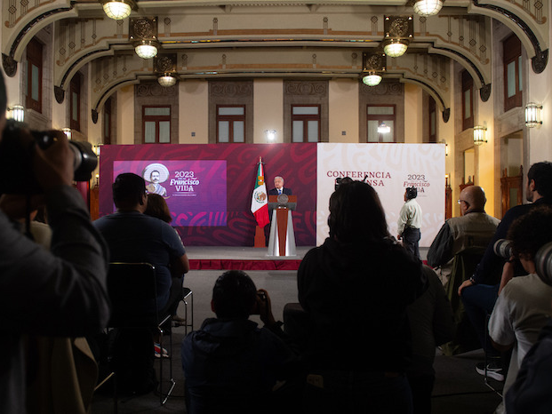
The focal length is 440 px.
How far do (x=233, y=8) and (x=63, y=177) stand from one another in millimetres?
10348

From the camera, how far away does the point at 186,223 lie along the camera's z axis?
9391 mm

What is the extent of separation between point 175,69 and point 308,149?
5040 mm

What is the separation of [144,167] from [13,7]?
3.68m

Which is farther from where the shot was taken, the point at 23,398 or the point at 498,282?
the point at 498,282

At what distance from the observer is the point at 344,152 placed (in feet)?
28.7

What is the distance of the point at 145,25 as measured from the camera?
9853mm

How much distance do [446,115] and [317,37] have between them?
14.3ft

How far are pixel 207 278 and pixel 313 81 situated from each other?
8.75 metres

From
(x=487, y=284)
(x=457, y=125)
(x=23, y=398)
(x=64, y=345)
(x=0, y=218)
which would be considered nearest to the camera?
(x=0, y=218)

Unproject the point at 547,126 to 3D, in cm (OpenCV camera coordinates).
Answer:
(480, -142, 762)

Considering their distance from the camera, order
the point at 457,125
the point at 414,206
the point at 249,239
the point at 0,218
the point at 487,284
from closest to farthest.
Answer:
the point at 0,218
the point at 487,284
the point at 414,206
the point at 249,239
the point at 457,125

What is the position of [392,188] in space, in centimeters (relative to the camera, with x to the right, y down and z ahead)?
(234, -37, 873)

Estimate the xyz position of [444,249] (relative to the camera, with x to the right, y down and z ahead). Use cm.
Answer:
(114, 28, 291)

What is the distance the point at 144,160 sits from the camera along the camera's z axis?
938cm

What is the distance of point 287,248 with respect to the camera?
7.00m

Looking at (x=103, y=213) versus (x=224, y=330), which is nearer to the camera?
(x=224, y=330)

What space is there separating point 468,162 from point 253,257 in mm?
7231

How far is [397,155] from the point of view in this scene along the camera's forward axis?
8734 millimetres

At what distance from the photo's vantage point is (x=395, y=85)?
42.8ft

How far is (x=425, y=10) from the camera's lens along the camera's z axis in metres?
7.19

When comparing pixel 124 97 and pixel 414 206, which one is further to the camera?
pixel 124 97

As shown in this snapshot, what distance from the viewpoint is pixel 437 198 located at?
28.3 ft
